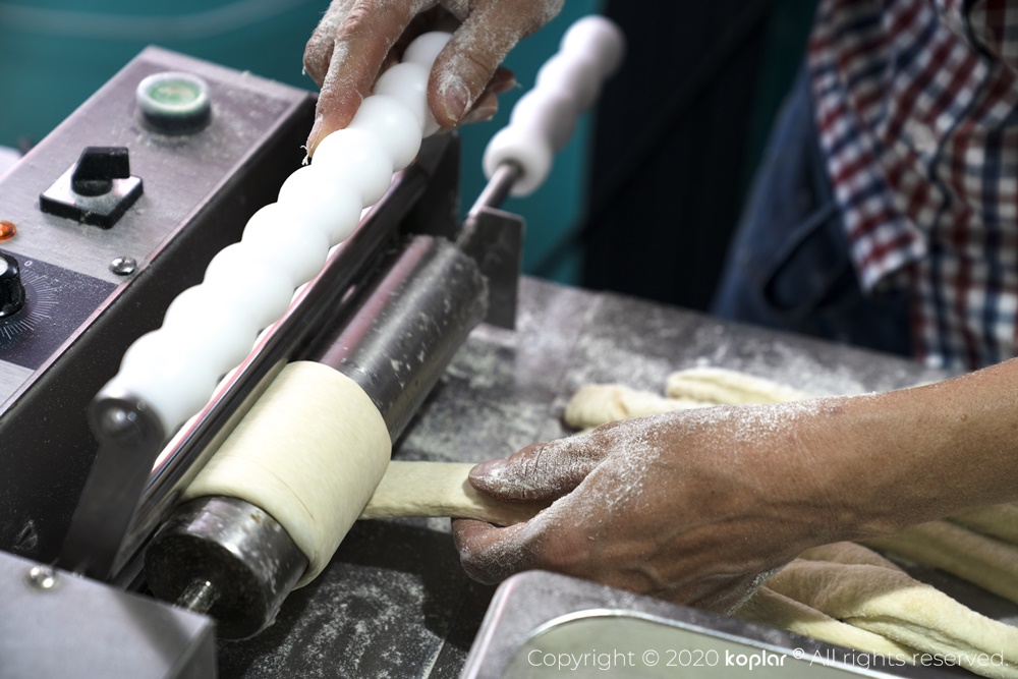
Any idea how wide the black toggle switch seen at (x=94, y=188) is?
40 mm
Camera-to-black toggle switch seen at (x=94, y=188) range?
667 mm
